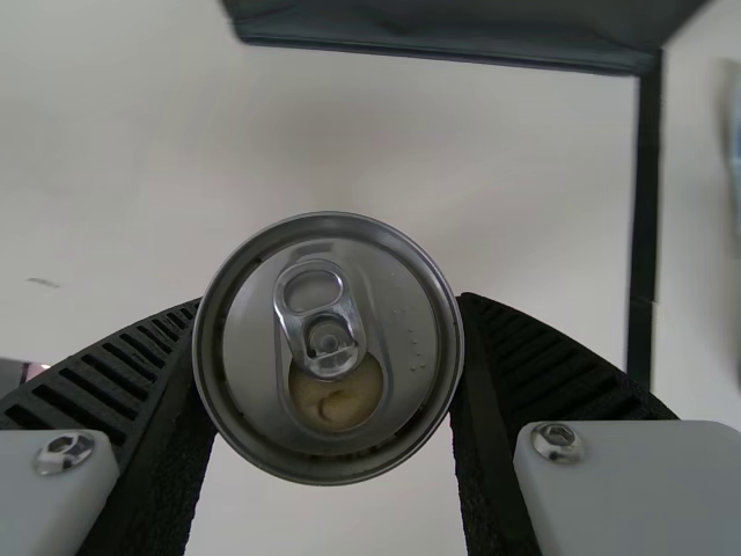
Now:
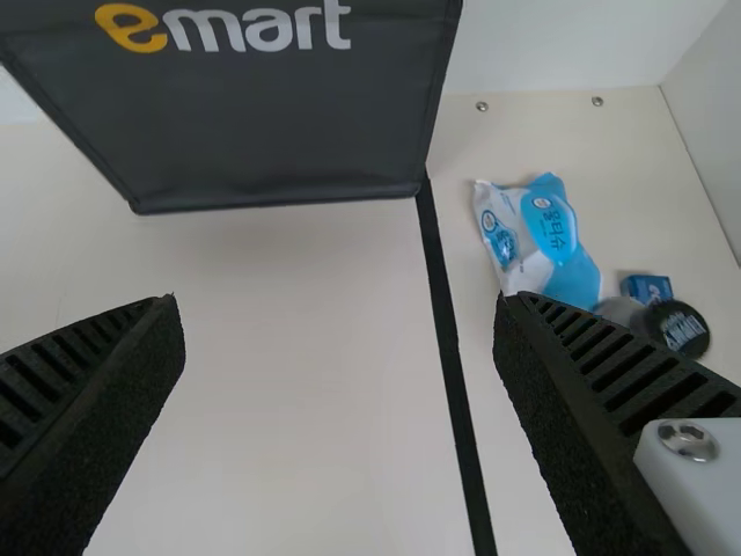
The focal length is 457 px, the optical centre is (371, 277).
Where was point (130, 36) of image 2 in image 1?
out of view
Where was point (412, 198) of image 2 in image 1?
[634, 78]
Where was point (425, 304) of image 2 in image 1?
[620, 242]
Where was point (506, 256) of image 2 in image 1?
out of view
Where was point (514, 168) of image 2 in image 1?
out of view
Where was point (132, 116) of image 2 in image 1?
out of view
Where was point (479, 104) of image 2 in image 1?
out of view
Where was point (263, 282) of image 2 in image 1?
[399, 168]
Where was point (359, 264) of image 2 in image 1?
[536, 167]
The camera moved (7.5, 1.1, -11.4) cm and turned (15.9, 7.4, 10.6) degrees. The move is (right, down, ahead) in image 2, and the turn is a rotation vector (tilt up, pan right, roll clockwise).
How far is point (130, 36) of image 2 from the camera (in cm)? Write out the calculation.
Same point in image 1: out of view, so can't triangulate
Estimated depth: about 27.7 cm
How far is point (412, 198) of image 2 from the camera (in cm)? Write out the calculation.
Same point in image 1: (634, 78)
Lens distortion: small
With the camera's turn undone = (634, 78) rotated by (-15.9, -7.4, -10.6) degrees = (519, 189)
Disparity in x = 519 - 412 = 107 px
Pixels from centre = 519 - 371 = 148 px
Depth = (focal length * move right - pixels from centre * move ahead) / disparity = (457 * 7.5 - 148 * (-11.4)) / 107 = (3427.5 - (-1687.2)) / 107 = 5114.7 / 107 = 47.8 cm
